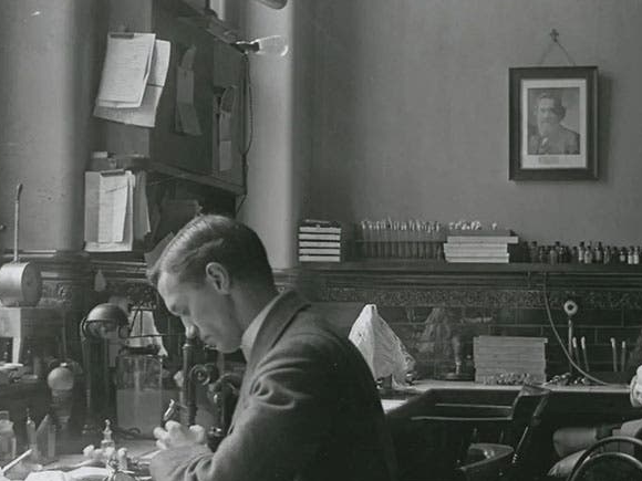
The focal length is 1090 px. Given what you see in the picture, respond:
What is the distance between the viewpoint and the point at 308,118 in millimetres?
7917

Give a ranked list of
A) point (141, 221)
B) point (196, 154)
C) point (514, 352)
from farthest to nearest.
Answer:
point (514, 352) → point (196, 154) → point (141, 221)

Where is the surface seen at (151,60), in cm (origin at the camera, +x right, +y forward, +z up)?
(-79, 509, 84)

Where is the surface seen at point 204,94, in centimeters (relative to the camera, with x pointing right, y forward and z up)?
(-65, 604, 81)

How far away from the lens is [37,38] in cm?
467

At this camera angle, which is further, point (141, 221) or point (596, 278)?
point (596, 278)

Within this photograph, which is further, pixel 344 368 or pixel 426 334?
pixel 426 334

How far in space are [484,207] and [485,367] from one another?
3.86ft

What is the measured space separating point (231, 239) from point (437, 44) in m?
5.92

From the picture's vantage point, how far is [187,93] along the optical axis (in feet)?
18.5

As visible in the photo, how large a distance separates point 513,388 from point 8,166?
3.60 meters

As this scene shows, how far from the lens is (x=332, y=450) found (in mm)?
2080

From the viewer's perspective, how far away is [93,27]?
490cm

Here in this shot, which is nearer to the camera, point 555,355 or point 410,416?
point 410,416

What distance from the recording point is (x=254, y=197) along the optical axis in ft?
24.6

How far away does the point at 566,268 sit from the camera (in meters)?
7.32

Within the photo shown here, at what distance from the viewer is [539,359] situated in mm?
7258

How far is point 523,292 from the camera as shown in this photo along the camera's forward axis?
751cm

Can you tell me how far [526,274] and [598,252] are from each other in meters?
0.51

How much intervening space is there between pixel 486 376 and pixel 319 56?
265 centimetres

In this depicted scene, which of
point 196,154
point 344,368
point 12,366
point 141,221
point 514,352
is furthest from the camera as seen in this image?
point 514,352

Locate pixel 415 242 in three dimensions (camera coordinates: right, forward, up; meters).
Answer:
(0.67, 7.65, -0.02)

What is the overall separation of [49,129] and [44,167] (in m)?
0.16
